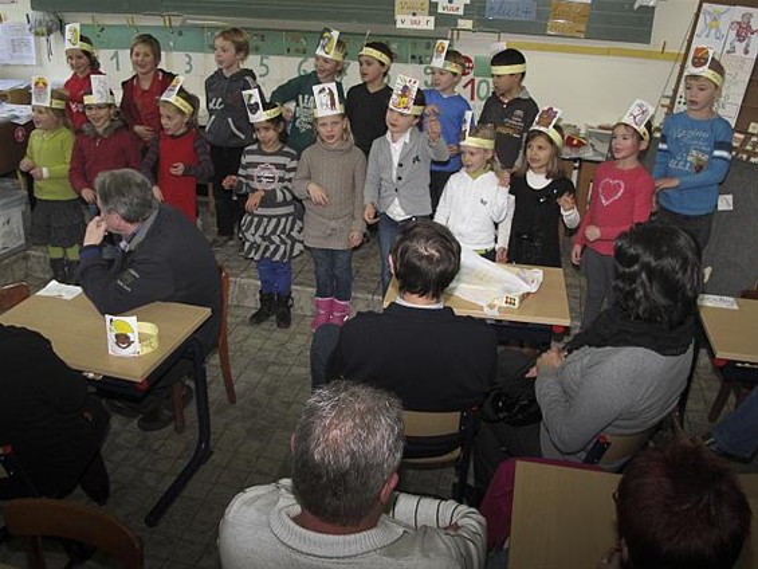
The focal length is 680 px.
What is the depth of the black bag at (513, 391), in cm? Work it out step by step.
Edge pixels: (513, 347), (513, 426)
True size ≈ 28.4 cm
Size in pixels = 426 − 347 = 79 px
Depth = focal length × true size ÷ size in pixels = 680 × 28.4 ÷ 79 = 244.5 cm
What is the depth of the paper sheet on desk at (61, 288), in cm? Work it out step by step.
Edge pixels: (35, 294), (81, 290)
True size ≈ 19.9 cm
Size in pixels = √((81 − 35)² + (294 − 290)²) = 46 px
Depth = focal length × true size ÷ size in pixels = 680 × 19.9 ÷ 46 = 294.2 cm
